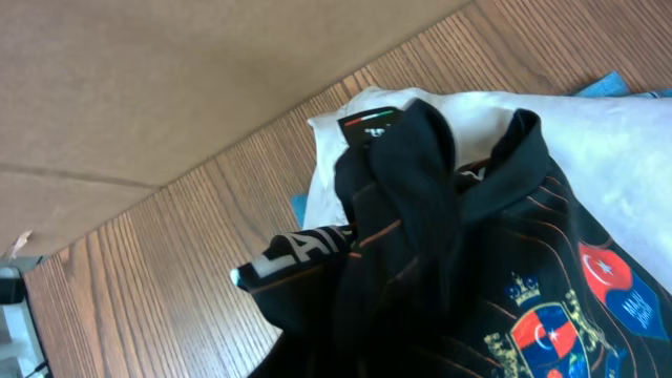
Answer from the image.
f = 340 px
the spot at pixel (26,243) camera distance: 12.6 inches.
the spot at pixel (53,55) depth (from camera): 6.5 inches.
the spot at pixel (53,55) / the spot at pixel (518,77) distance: 12.6 inches.
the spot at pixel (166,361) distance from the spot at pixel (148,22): 11.8 inches.
